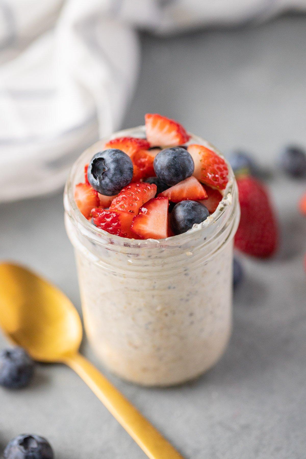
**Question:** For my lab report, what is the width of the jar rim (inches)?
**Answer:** 2.6 in

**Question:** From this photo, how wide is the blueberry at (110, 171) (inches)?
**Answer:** 0.7 in

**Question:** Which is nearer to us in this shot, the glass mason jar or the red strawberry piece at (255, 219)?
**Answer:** the glass mason jar

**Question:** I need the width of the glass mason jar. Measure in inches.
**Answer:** 2.5 in

